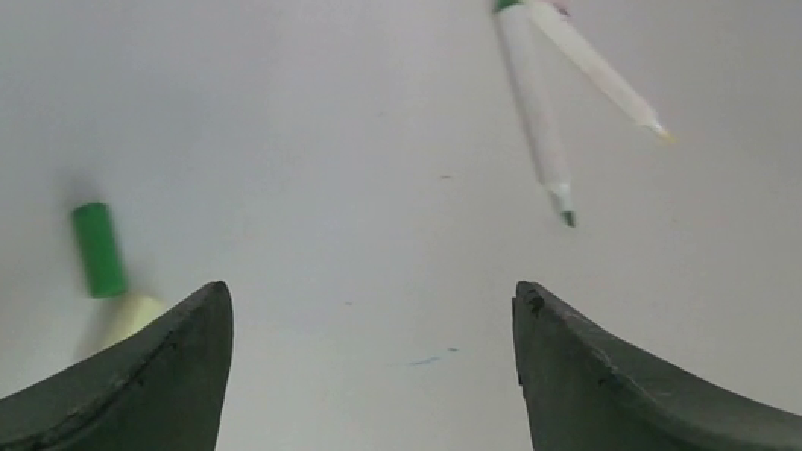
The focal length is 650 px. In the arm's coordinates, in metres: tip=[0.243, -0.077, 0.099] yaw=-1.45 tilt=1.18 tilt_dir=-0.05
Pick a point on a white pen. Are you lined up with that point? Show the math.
White pen: at (512, 18)
Going straight down, the gripper lands at: (276, 333)
Error right in the image ~ 0.105 m
Error up in the image ~ 0.147 m
Image right, in the arm's axes = (cos(yaw), sin(yaw)) = (cos(-1.45), sin(-1.45)) = (0.121, -0.993)
Image up, in the arm's axes = (-sin(yaw), cos(yaw)) = (0.993, 0.121)
Move = error right * image right + error up * image up = 0.105 * (0.121, -0.993) + 0.147 * (0.993, 0.121) = (0.159, -0.086) m
Target = tip + move = (0.243, -0.077) + (0.159, -0.086) = (0.402, -0.163) m
Length of the move = sqrt(0.159**2 + (-0.086)**2) = 0.181 m
Lined up (within 0.02 m)? 0.181 >= 0.02, so no
